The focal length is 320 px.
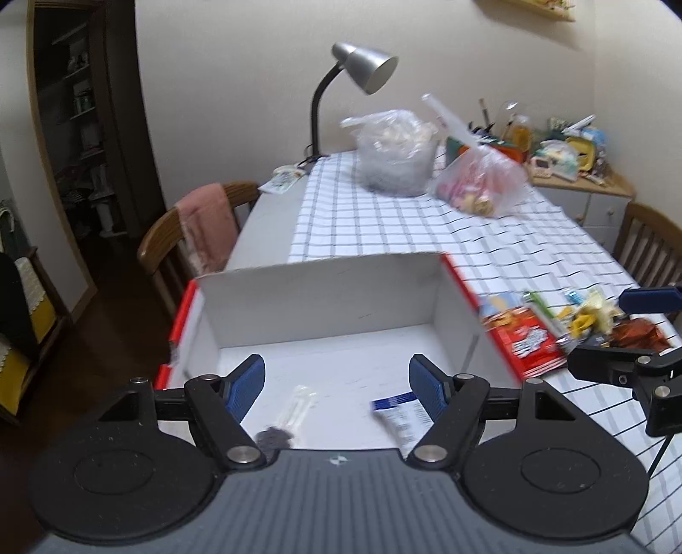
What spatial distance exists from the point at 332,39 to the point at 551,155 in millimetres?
840

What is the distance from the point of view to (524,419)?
0.218 ft

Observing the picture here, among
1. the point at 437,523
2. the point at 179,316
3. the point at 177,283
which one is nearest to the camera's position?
the point at 437,523

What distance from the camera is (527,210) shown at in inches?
27.22

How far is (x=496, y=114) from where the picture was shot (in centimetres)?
97.1

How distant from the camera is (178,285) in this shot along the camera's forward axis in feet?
2.404

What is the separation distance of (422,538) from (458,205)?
0.721m

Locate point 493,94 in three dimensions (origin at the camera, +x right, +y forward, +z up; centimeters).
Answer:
(58.0, 92.7, 70.3)

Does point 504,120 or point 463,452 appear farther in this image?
point 504,120

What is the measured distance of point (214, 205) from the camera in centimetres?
78.8

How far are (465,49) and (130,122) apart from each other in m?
2.518

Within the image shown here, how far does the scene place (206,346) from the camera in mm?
329

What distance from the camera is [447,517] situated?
4.1 centimetres

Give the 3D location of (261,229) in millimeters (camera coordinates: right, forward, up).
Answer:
(-157, 645, 113)

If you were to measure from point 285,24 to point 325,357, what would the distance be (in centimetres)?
104.3

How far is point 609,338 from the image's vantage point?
30.6 cm

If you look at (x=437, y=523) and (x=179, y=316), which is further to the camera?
(x=179, y=316)

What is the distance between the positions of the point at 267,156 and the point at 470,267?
2.755 feet

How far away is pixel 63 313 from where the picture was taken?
4.299ft

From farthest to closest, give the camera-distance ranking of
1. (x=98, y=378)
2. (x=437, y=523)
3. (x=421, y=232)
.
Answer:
(x=98, y=378), (x=421, y=232), (x=437, y=523)

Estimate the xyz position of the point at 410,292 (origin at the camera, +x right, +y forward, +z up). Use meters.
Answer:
(0.085, 0.366, -0.011)

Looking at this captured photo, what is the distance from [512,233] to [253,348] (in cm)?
54.9

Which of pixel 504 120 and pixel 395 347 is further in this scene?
pixel 504 120
